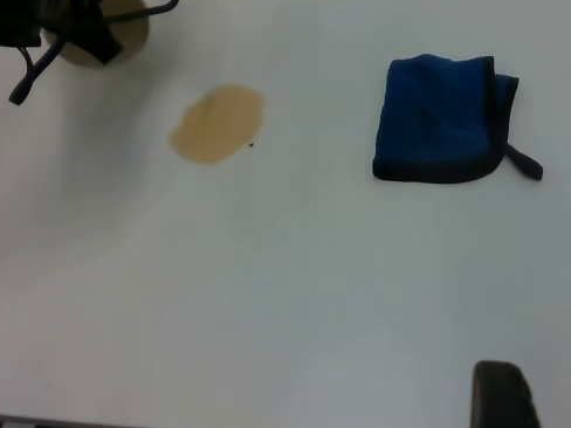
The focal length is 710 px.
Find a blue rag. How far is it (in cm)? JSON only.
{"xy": [447, 108], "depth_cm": 59.6}
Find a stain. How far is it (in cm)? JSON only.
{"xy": [220, 123], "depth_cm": 62.2}
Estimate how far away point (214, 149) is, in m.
0.607
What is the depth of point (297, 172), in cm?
58.7
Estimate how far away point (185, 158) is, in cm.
60.4
